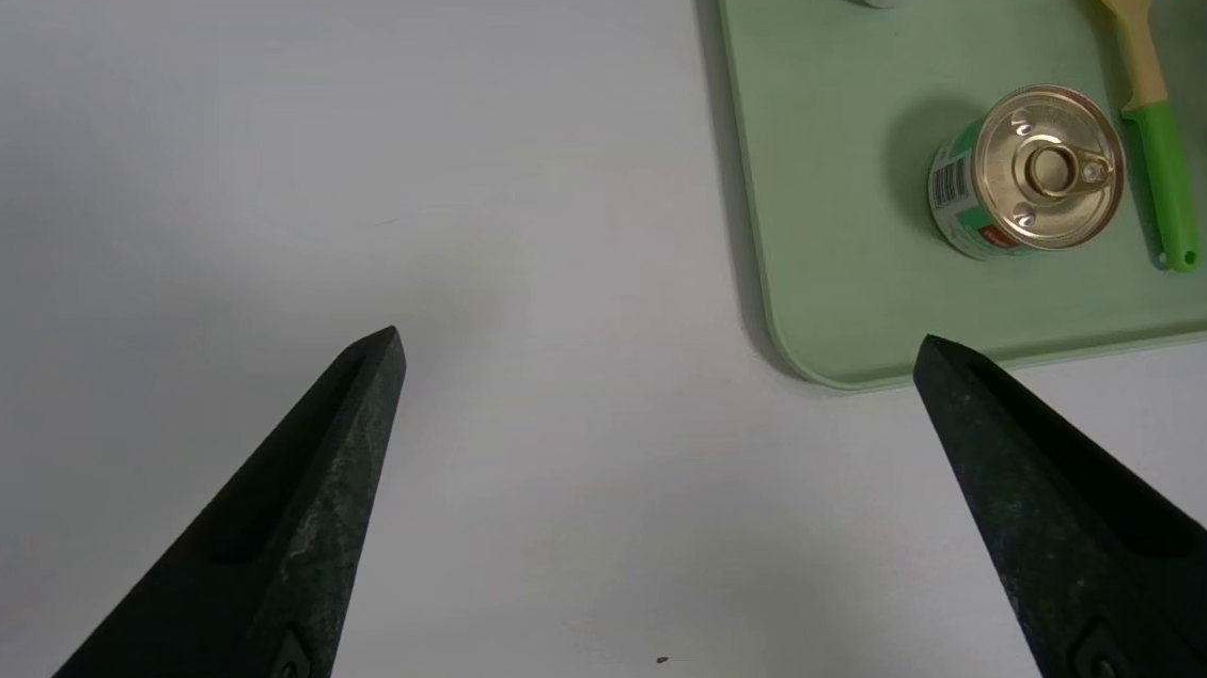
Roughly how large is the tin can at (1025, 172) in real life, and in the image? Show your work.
Actual size: about 6.3 cm
Edge pixels: (1018, 89), (1033, 248)
Apparent size = sqrt((1033 - 1018)^2 + (248 - 89)^2) = 160 px
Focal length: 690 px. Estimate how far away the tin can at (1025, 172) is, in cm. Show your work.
Depth = focal length * actual size / apparent size = 690 * 6.3 / 160 = 27.2 cm
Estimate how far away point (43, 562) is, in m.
0.243
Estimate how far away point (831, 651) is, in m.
0.284
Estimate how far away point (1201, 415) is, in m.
0.316
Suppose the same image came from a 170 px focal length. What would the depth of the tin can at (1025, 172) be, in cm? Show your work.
Depth = focal length * actual size / apparent size = 170 * 6.3 / 160 = 6.7 cm
